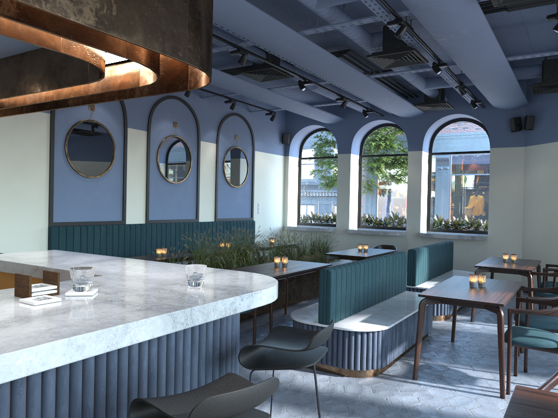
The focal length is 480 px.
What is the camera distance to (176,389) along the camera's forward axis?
2.22 metres

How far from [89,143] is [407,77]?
16.3ft

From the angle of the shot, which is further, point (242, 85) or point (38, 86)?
point (242, 85)

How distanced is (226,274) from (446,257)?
5.91 metres

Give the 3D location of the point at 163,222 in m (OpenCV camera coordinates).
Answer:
(-2.00, 0.24, 8.33)

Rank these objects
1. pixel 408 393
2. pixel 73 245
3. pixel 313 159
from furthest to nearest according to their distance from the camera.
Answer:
pixel 313 159 → pixel 73 245 → pixel 408 393

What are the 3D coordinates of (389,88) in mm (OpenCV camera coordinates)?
(2224, -2432, 9738)

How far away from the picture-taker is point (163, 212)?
837 cm

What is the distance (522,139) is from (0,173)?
855 cm

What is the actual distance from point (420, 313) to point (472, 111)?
21.0 feet

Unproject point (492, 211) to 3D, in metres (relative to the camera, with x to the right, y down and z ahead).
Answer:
(4.08, 0.05, 9.23)

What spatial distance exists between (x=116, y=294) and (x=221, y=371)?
27.5 inches

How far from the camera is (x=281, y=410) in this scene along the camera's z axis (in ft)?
11.7

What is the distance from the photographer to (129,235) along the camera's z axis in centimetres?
766

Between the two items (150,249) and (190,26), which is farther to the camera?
(150,249)

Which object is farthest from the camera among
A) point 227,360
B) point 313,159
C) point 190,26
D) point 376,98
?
point 313,159

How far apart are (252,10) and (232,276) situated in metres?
3.10

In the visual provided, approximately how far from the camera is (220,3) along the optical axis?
4.54 m

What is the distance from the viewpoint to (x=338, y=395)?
153 inches

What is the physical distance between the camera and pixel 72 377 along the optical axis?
177 cm

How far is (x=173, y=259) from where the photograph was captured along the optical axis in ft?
19.4

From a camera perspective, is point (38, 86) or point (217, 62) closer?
point (38, 86)

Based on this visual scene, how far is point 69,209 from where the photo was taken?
6831 mm
